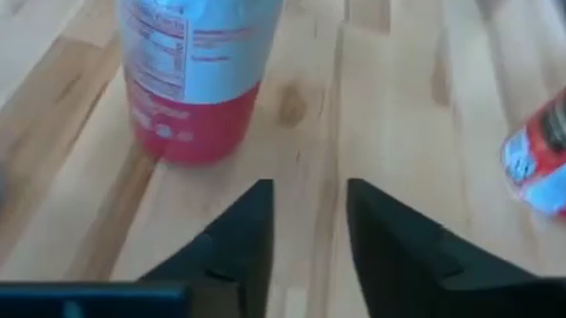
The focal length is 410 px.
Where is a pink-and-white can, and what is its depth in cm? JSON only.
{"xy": [201, 25], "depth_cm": 14.0}
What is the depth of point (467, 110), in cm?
28.8
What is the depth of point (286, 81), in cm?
26.9
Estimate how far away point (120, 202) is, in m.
0.20
